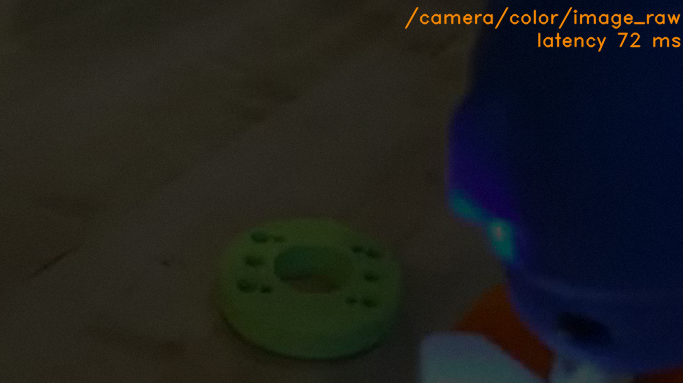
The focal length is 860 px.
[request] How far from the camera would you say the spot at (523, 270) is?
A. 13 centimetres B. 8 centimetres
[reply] A
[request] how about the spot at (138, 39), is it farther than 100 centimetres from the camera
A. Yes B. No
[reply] B
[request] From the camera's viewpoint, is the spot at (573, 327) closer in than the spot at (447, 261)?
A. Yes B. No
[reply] A
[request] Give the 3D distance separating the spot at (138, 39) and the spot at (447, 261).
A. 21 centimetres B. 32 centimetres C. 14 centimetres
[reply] B
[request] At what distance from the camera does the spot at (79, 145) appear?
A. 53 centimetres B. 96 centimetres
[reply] A
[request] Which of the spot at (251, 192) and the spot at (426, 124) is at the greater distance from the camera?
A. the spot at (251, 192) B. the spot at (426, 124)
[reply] B
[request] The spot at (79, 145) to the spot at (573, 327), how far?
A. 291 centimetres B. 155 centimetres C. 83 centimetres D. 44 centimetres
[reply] D
